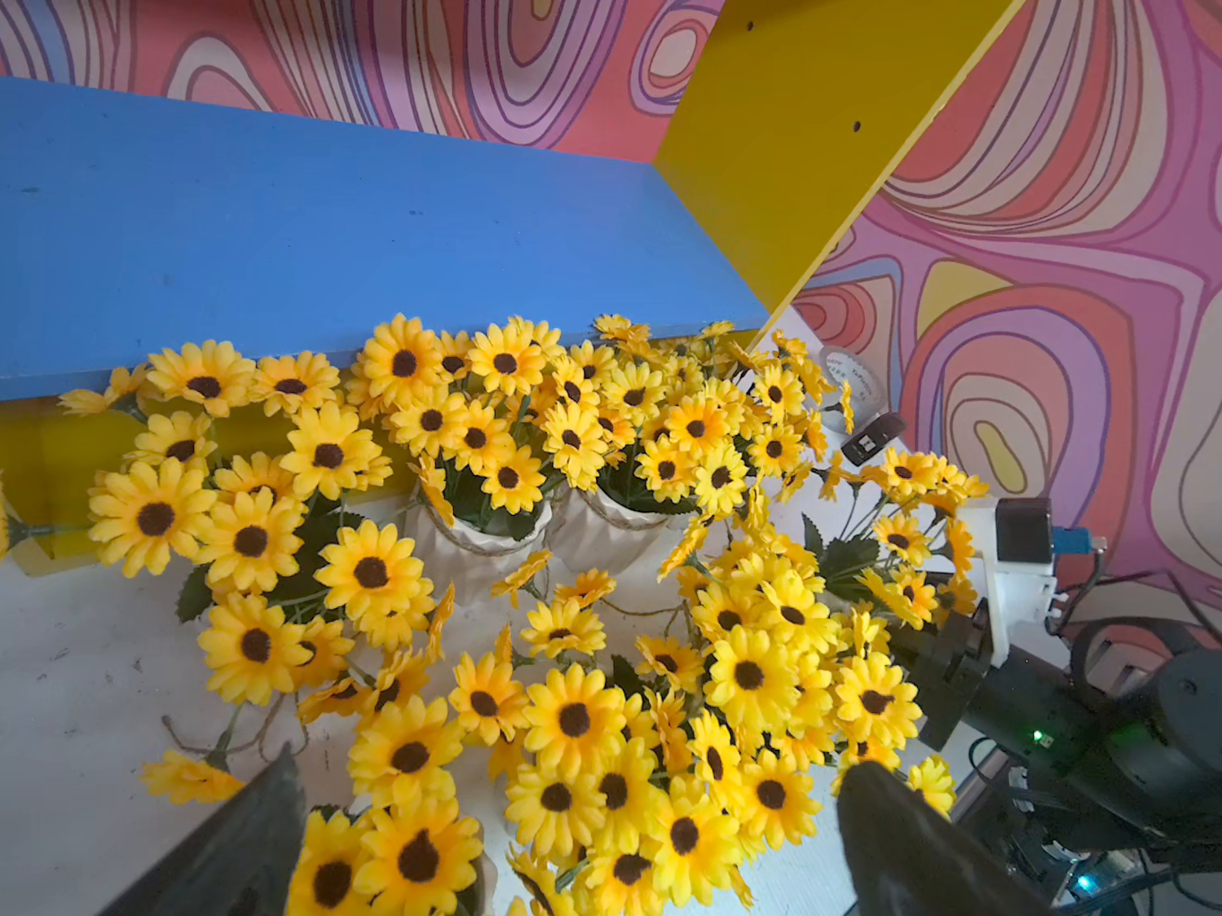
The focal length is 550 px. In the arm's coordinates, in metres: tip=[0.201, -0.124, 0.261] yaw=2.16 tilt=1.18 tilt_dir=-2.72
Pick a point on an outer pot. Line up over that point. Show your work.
Outer pot: at (470, 558)
Spot straight below the gripper: (454, 855)
Offset right in the image ≈ 0.010 m
Offset up in the image ≈ 0.151 m
Image right, in the arm's axes = (cos(yaw), sin(yaw)) = (cos(2.16), sin(2.16)) = (-0.556, 0.831)
Image up, in the arm's axes = (-sin(yaw), cos(yaw)) = (-0.831, -0.556)
Move = offset right × image right + offset up × image up = 0.010 × (-0.556, 0.831) + 0.151 × (-0.831, -0.556) = (-0.131, -0.076) m
Goal = tip + move = (0.201, -0.124) + (-0.131, -0.076) = (0.070, -0.200) m
Length of the move = √((-0.131)² + (-0.076)²) = 0.151 m
Lined up already (within 0.02 m)? 0.151 ≥ 0.02, so no
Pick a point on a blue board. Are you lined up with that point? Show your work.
Blue board: at (134, 226)
Spot straight below the gripper: (454, 855)
Offset right in the image ≈ -0.186 m
Offset up in the image ≈ 0.235 m
Image right, in the arm's axes = (cos(yaw), sin(yaw)) = (cos(2.16), sin(2.16)) = (-0.556, 0.831)
Image up, in the arm's axes = (-sin(yaw), cos(yaw)) = (-0.831, -0.556)
Move = offset right × image right + offset up × image up = -0.186 × (-0.556, 0.831) + 0.235 × (-0.831, -0.556) = (-0.092, -0.285) m
Goal = tip + move = (0.201, -0.124) + (-0.092, -0.285) = (0.109, -0.409) m
Length of the move = √((-0.092)² + (-0.285)²) = 0.299 m
Lined up (within 0.02 m)? 0.299 ≥ 0.02, so no
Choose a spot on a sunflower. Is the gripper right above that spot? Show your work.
Sunflower: at (150, 507)
Spot straight below the gripper: (454, 855)
Offset right in the image ≈ -0.116 m
Offset up in the image ≈ 0.089 m
Image right, in the arm's axes = (cos(yaw), sin(yaw)) = (cos(2.16), sin(2.16)) = (-0.556, 0.831)
Image up, in the arm's axes = (-sin(yaw), cos(yaw)) = (-0.831, -0.556)
Move = offset right × image right + offset up × image up = -0.116 × (-0.556, 0.831) + 0.089 × (-0.831, -0.556) = (-0.009, -0.146) m
Goal = tip + move = (0.201, -0.124) + (-0.009, -0.146) = (0.192, -0.270) m
Length of the move = √((-0.009)² + (-0.146)²) = 0.146 m
Lined up (within 0.02 m)? 0.146 ≥ 0.02, so no
